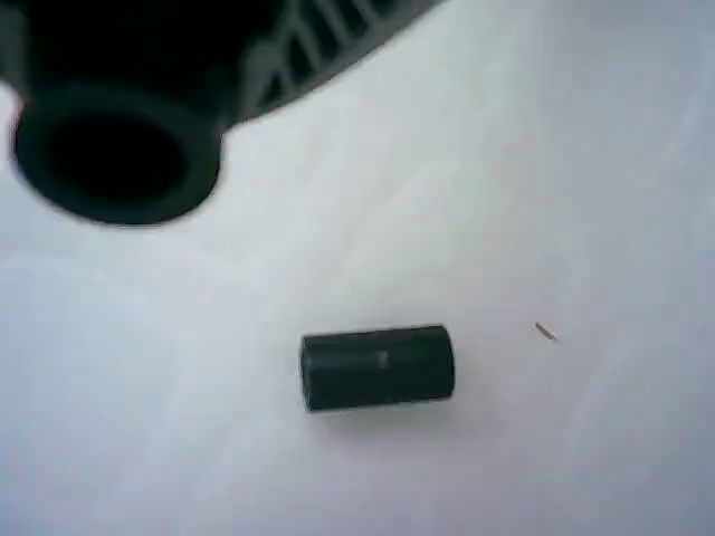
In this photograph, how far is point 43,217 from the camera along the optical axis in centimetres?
27.5

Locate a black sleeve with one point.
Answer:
[378, 369]

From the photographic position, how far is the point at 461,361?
0.944 ft

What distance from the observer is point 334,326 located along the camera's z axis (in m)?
0.284

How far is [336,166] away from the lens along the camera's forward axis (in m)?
0.282

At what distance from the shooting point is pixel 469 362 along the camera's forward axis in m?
0.288

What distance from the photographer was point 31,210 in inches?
10.79

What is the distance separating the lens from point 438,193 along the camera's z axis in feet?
0.938
